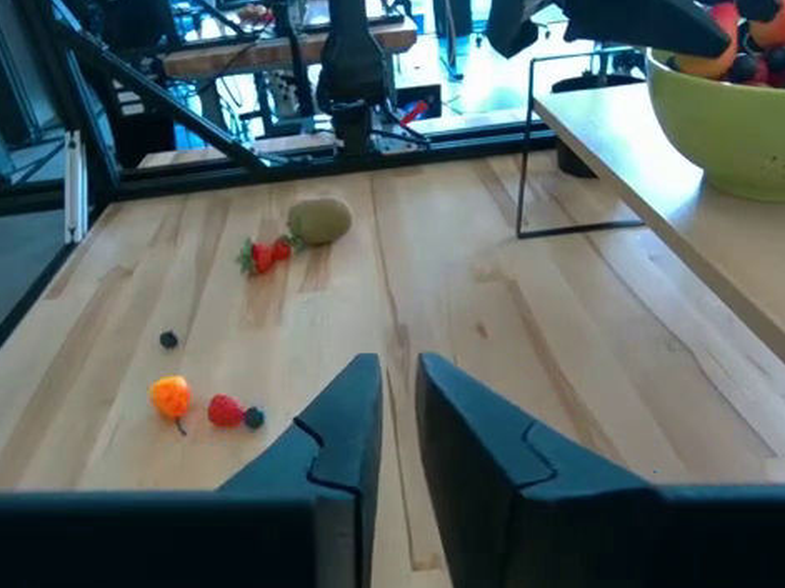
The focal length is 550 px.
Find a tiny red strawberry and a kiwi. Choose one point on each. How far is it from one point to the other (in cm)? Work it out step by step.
Tiny red strawberry: pixel (224, 408), depth ≈ 39.9 cm
Kiwi: pixel (320, 217), depth ≈ 59.8 cm
Offset in the image plane ≈ 17.8 cm
Depth offset = 59.8 − 39.9 = 19.9 cm
Straight-line distance = √(offset in the image plane² + depth offset²) = √(17.8² + 19.9²) = 26.7 cm
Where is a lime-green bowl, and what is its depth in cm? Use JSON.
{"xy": [784, 144], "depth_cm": 24.6}
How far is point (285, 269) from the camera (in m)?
0.58
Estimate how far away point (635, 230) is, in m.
0.57
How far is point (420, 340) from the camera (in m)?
0.46
